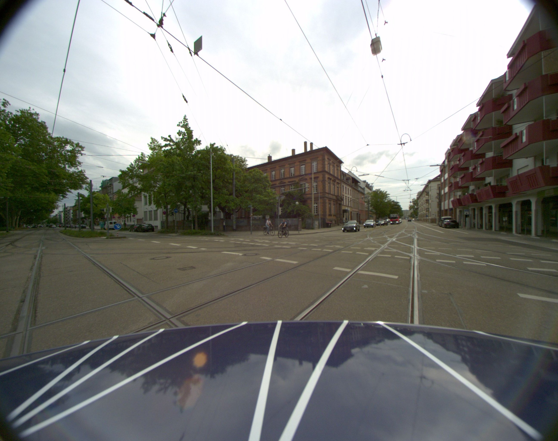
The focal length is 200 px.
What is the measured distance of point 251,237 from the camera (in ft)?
65.2

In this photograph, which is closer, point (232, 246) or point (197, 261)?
point (197, 261)

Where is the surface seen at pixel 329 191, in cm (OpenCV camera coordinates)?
(1019, -648, 4050)

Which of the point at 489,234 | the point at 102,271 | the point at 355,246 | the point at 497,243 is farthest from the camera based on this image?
the point at 489,234

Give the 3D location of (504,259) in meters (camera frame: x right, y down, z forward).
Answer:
(8.10, 1.34, 7.08)

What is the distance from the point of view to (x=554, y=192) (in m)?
12.8

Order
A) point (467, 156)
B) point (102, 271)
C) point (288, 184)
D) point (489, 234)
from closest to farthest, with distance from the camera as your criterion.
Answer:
point (102, 271)
point (489, 234)
point (467, 156)
point (288, 184)

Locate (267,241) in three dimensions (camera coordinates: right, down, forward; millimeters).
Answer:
(-996, 1482, 15472)

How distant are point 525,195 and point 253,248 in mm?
22698

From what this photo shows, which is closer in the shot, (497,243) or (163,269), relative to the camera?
(163,269)

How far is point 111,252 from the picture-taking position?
10834mm

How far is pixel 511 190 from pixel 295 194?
90.8 feet

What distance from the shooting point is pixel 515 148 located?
1401 centimetres

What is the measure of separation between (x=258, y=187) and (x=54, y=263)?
21.3 m

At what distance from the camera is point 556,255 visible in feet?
25.5

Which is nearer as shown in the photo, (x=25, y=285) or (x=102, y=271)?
(x=25, y=285)

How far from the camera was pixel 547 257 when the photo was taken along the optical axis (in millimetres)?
7384

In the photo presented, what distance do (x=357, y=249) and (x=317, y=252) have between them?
224 cm

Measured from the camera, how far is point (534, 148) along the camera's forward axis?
13.4m

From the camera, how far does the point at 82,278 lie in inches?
232

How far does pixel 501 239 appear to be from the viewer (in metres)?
14.4

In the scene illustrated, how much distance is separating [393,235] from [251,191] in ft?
59.0

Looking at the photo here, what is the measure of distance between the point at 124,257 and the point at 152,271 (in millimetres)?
4190
